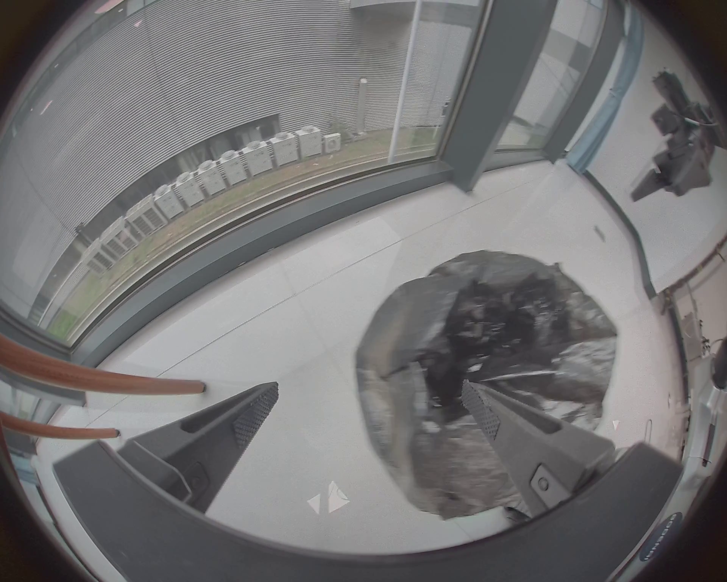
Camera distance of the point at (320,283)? 422mm
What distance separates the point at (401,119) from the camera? 446mm
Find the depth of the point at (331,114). 352mm
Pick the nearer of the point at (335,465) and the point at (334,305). the point at (335,465)
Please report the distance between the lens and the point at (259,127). 294mm
